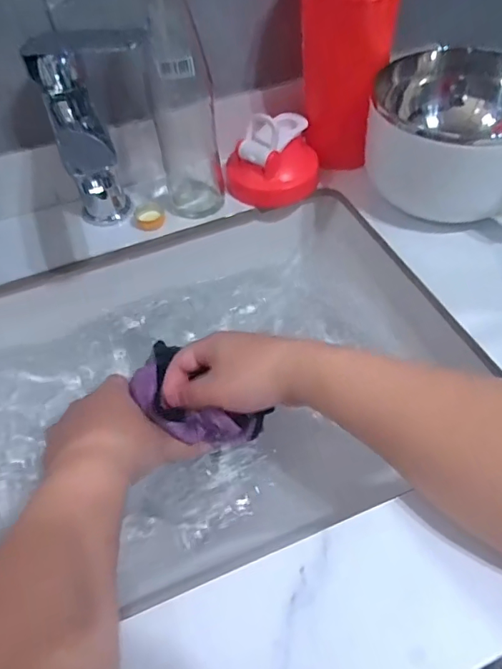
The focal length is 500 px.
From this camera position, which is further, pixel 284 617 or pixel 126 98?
pixel 126 98

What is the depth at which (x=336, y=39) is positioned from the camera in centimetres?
42.6

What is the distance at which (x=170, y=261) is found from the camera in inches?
23.64

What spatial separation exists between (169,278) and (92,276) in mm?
90

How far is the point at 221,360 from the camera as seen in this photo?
378 millimetres

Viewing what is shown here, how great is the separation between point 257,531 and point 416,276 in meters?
0.24

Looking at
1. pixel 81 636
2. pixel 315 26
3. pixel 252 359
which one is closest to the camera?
pixel 81 636

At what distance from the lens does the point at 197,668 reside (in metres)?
0.26

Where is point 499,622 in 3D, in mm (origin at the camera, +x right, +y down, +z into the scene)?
(130, 151, 262)

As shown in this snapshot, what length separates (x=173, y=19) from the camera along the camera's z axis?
361 millimetres

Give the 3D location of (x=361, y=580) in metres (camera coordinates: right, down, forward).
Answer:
(0.062, 0.137, 0.279)

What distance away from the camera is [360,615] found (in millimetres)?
268

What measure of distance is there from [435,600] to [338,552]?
55mm

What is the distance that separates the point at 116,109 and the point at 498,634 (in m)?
0.49

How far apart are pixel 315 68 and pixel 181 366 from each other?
295 mm

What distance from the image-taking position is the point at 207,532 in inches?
15.52

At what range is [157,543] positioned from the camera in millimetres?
393

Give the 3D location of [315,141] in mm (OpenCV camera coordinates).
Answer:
(64, -192, 498)

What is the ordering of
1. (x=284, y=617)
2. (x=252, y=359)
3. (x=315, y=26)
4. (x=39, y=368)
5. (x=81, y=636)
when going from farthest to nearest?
1. (x=39, y=368)
2. (x=315, y=26)
3. (x=252, y=359)
4. (x=284, y=617)
5. (x=81, y=636)

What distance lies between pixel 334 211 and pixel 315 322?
12.0cm

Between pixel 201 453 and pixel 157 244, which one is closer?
pixel 201 453

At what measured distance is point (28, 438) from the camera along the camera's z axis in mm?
471

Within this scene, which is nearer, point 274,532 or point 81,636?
point 81,636
